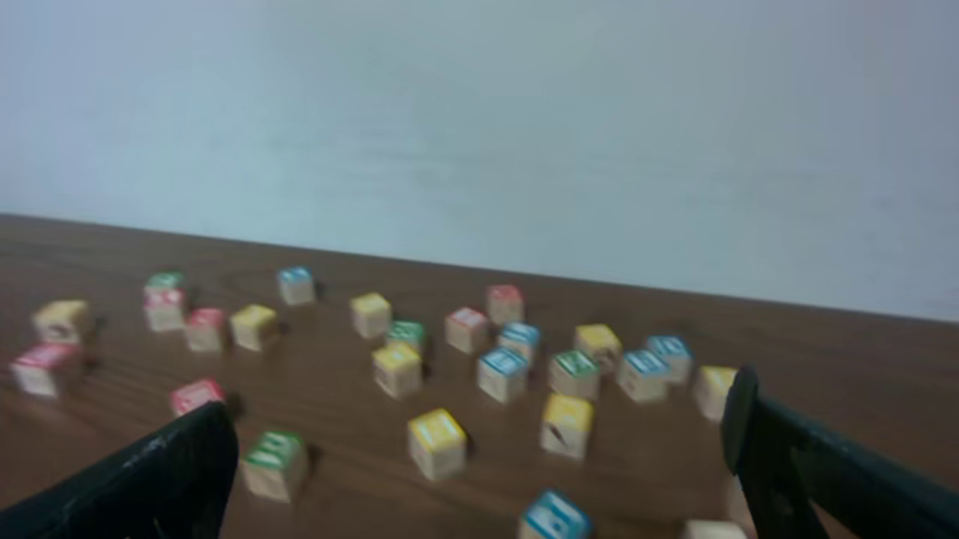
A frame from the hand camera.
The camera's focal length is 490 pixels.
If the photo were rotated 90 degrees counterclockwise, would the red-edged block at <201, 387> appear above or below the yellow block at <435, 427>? below
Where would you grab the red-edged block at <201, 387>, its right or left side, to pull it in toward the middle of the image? right
